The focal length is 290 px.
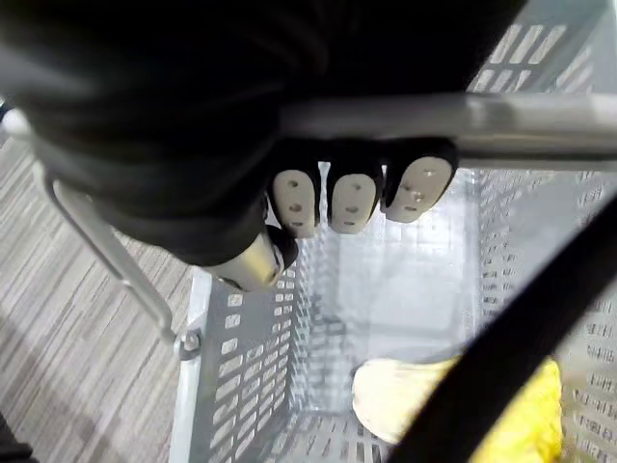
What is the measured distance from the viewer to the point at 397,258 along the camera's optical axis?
13.12 inches

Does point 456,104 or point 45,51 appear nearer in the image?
point 45,51

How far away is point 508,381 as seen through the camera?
0.579 feet

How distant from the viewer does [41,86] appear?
1.63 inches

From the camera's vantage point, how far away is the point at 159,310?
5.87 inches

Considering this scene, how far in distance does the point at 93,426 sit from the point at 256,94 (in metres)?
1.01

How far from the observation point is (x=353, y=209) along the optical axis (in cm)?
9.4

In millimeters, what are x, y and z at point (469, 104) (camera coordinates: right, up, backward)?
(39, 32, -67)

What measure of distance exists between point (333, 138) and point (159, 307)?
0.12 m

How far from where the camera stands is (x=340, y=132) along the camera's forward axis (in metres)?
0.07

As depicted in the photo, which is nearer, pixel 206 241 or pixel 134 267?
pixel 206 241

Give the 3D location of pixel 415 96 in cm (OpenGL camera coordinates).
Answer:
(2.7, 3.5, -6.9)

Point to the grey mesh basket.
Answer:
(252,380)

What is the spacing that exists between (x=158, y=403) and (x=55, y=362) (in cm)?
31.7

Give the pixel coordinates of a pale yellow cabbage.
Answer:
[393,390]

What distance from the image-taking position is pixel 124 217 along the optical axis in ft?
0.21

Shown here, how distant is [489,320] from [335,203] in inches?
9.93

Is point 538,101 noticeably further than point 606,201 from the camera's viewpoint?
No

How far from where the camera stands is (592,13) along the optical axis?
0.17 m
